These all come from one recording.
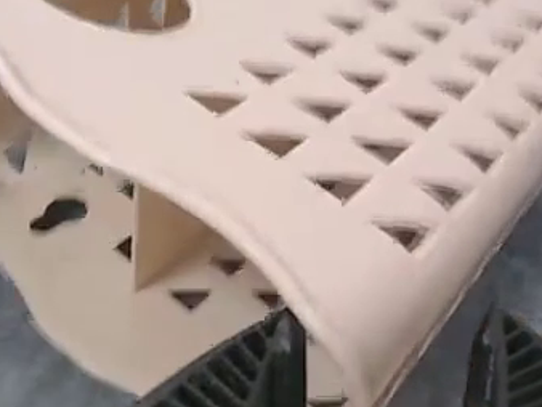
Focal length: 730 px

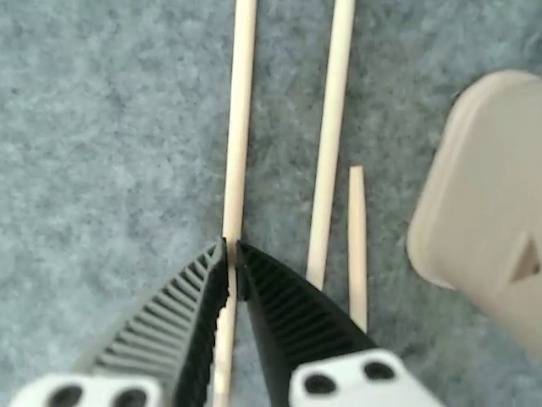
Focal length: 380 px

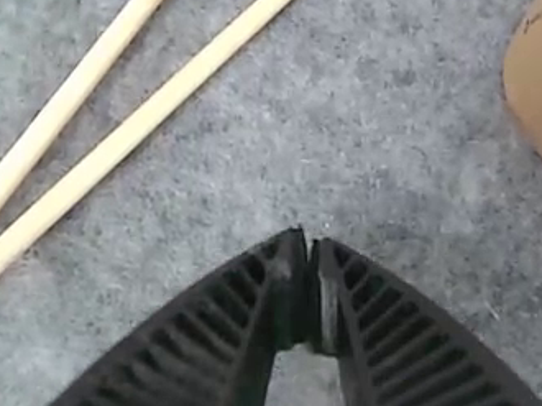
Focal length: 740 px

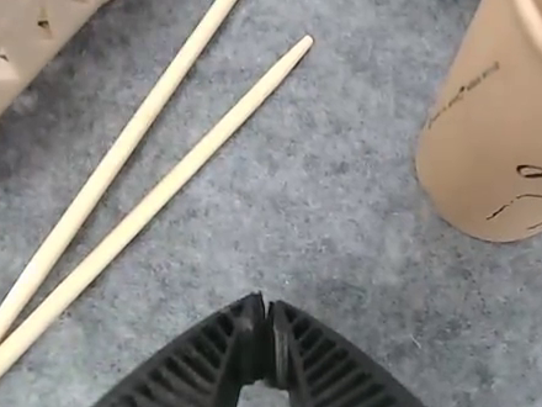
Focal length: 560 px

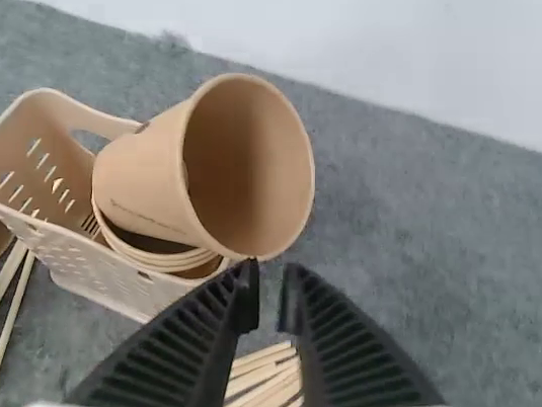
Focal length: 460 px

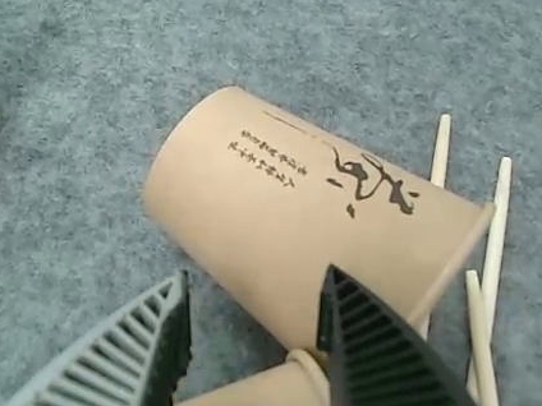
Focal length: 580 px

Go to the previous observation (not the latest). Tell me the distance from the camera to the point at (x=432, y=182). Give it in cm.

about 44.9 centimetres

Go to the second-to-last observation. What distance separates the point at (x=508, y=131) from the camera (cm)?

about 50.0 centimetres

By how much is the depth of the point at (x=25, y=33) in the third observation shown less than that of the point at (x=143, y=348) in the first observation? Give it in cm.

3.4 centimetres

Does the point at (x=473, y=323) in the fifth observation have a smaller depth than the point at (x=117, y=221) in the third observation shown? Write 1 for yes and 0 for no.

0

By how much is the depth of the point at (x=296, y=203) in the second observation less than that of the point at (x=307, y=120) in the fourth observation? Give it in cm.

4.8 centimetres

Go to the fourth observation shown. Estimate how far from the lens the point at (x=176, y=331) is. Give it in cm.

about 15.6 centimetres

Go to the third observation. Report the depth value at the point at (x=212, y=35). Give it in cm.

about 17.3 centimetres

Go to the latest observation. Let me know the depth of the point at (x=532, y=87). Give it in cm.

about 27.4 centimetres

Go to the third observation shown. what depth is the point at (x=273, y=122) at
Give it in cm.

about 17.0 centimetres

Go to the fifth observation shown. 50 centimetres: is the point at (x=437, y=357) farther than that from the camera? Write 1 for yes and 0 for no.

0

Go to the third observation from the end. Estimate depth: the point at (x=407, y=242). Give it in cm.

about 17.1 centimetres

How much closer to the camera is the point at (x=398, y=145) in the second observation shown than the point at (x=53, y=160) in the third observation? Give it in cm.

3.2 centimetres

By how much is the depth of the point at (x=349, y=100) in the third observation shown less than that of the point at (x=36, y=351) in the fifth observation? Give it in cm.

17.9 centimetres

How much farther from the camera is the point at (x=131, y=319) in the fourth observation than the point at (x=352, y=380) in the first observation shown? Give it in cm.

3.2 centimetres

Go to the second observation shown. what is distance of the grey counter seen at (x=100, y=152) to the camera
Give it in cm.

about 12.6 centimetres

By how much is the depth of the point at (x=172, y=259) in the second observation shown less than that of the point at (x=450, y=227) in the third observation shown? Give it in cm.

3.3 centimetres

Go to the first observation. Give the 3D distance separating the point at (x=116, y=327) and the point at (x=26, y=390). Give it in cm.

about 2.7 centimetres

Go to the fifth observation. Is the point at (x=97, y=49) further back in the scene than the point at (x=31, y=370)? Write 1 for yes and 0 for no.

1

